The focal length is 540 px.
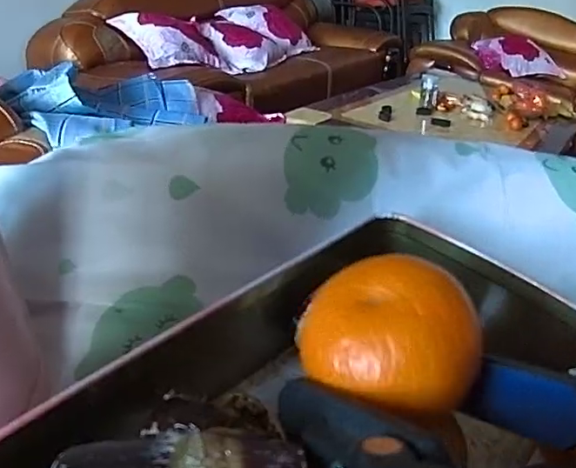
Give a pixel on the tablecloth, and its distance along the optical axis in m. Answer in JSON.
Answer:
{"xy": [214, 209], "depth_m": 0.237}

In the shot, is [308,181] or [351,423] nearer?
[351,423]

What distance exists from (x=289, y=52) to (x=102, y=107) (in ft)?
5.712

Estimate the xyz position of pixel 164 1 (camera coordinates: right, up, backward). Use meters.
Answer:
(-0.564, 1.211, -2.490)

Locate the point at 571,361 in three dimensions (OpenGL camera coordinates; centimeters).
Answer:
(10.9, -4.1, -17.8)

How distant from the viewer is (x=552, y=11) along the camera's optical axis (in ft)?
11.010

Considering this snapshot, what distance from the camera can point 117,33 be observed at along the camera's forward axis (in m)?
2.171

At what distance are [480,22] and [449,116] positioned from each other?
220.6 centimetres

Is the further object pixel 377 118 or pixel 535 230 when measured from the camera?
pixel 377 118

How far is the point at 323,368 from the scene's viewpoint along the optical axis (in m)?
0.121

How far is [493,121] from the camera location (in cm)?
174.3

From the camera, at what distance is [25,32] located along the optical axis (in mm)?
2190

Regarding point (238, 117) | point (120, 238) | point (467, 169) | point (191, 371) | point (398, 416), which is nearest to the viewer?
point (398, 416)

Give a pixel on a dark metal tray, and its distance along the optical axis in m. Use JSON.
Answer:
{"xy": [132, 364], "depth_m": 0.135}

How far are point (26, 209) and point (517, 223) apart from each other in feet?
0.769

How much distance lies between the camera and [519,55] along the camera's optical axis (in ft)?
9.893

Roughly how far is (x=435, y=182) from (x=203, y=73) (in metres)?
1.926

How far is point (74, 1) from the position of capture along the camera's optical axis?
2356 mm

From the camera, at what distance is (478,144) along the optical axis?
0.872 ft
